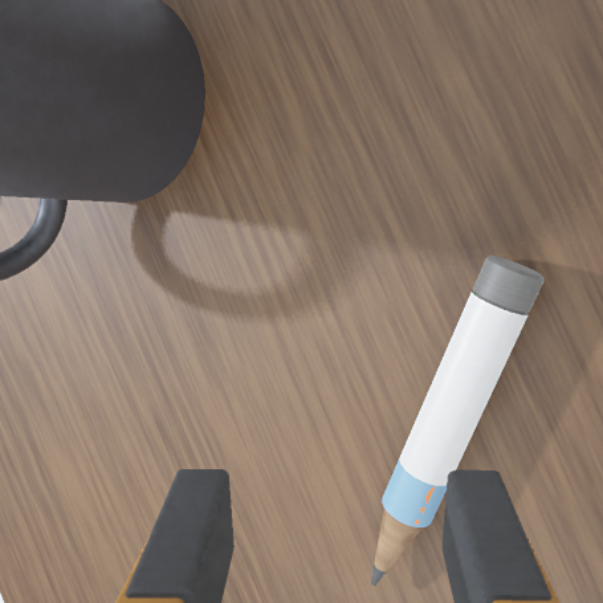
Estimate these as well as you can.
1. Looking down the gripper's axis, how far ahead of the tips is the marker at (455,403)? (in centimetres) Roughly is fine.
Along where the gripper points, the separation between its tips and the marker at (455,403) is 7 centimetres.
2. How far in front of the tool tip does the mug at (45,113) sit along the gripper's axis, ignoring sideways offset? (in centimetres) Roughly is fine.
The forward distance from the fingertips along the approach axis to the mug at (45,113) is 8 centimetres.
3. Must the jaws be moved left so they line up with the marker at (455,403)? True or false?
False.
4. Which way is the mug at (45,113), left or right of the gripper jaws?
With respect to the fingers, the mug at (45,113) is located on the left.
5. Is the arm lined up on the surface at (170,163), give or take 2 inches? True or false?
False.
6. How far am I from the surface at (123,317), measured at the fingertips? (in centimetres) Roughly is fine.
The straight-line distance between the gripper tips and the surface at (123,317) is 17 centimetres.
